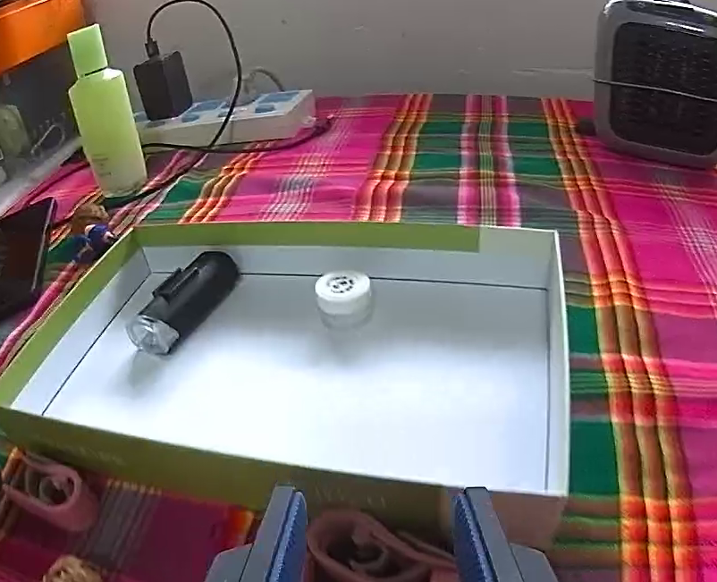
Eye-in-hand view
Of pixel column 411, row 407 and pixel column 564, row 429, which sits deeper in the scene? -> pixel column 411, row 407
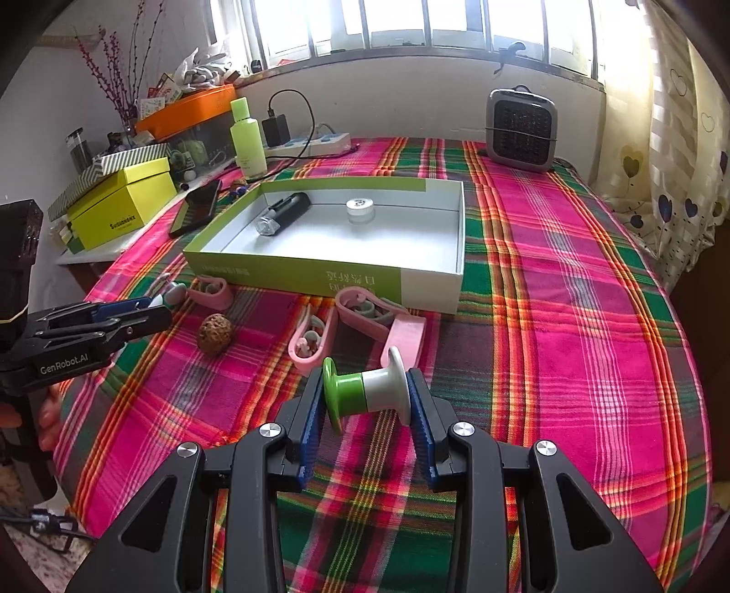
Of pixel column 162, row 380 and pixel column 273, row 150, which sits deeper in the scene? -> pixel column 273, row 150
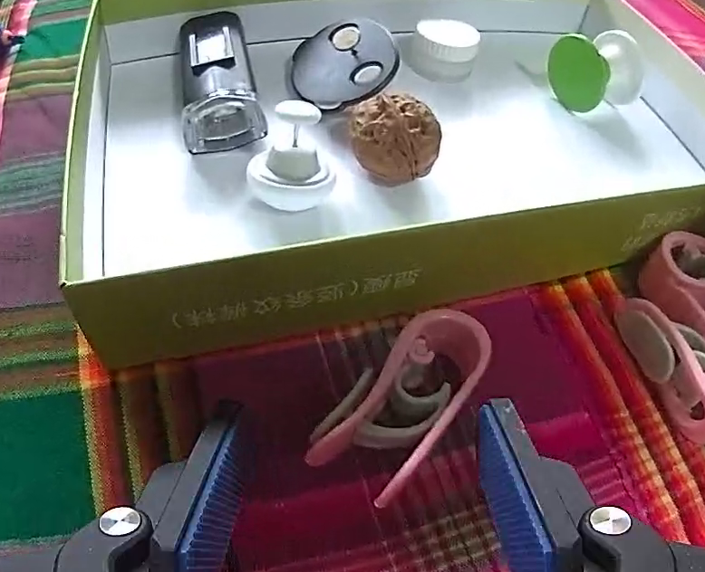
Of pixel column 590, row 0 and pixel column 384, row 271, which sits deeper in the scene? -> pixel column 590, row 0
